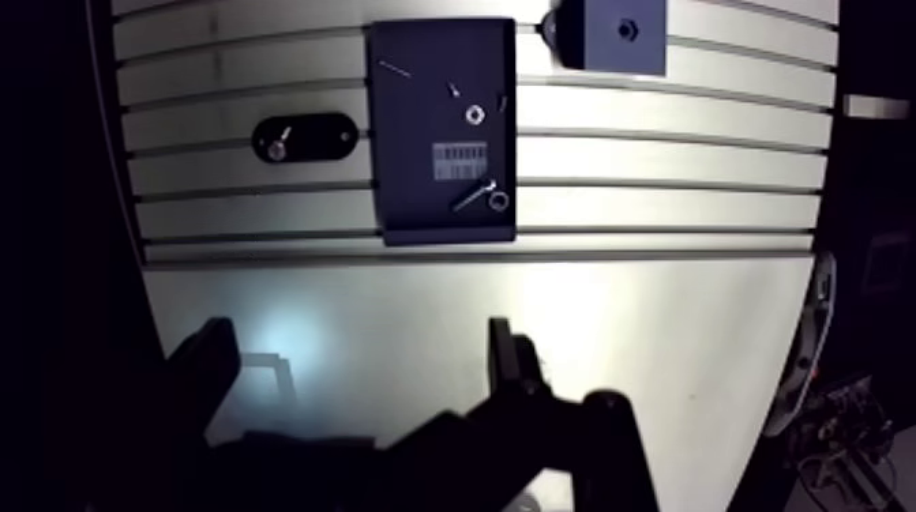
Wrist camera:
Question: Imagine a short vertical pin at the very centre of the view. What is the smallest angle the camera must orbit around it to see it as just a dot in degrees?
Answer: 20

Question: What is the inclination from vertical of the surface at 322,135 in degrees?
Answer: 69

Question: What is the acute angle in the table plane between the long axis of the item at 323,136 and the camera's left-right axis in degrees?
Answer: 3

